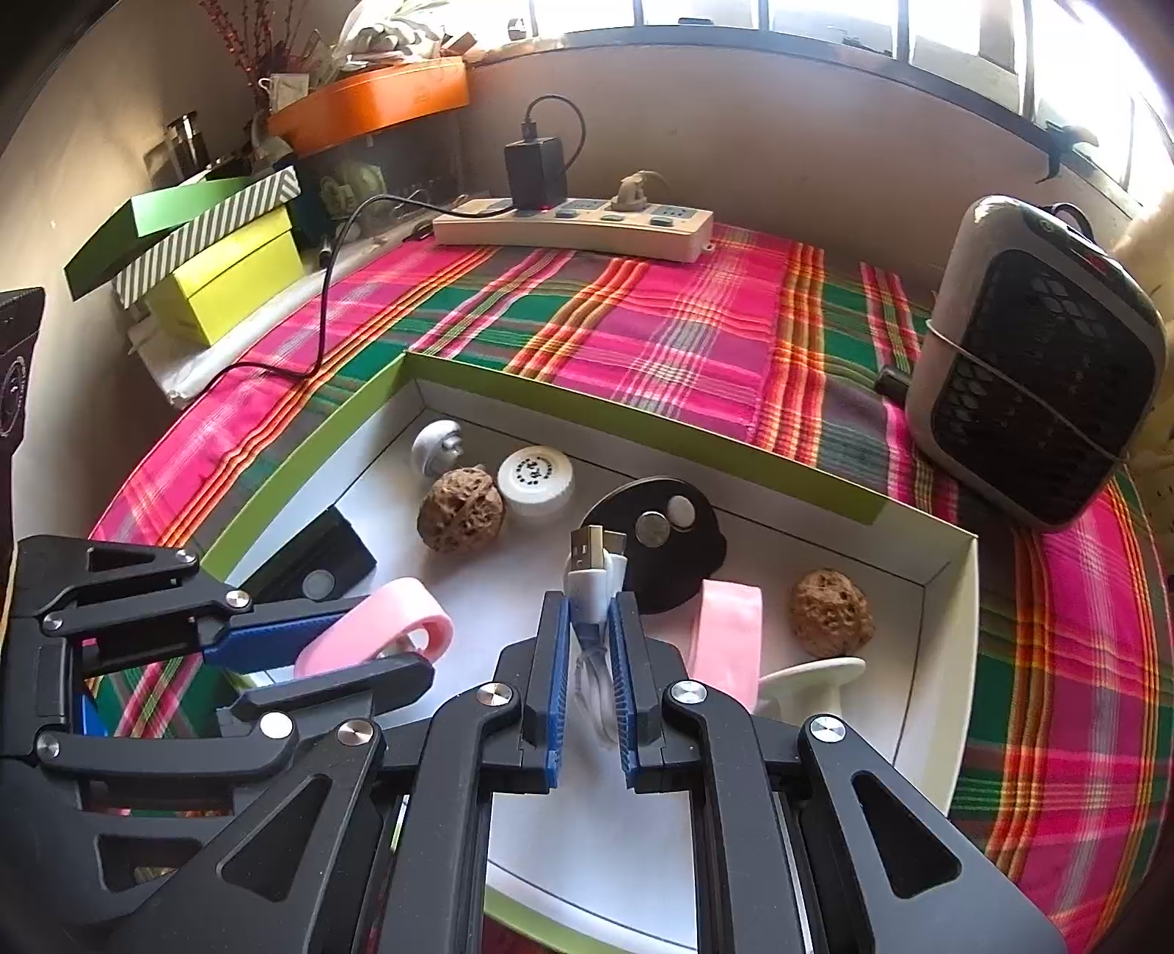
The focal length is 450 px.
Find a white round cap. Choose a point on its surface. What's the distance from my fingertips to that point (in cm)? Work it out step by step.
Where the fingertips would meet: pixel (587, 617), depth ≈ 12.9 cm
White round cap: pixel (536, 478), depth ≈ 15.5 cm
Ahead = object depth - fingertip depth = 15.5 - 12.9 = 2.6 cm
Right of the fingertips ≈ -1.8 cm
Down from the fingertips ≈ -4.1 cm
Straight-line distance = √(ahead² + right² + down²) = √(2.6² + (-1.8)² + (-4.1)²) = 5.2 cm
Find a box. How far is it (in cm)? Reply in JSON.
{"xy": [234, 276], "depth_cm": 32.1}
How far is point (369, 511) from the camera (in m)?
0.18
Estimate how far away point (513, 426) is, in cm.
18.9
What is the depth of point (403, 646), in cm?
11.3
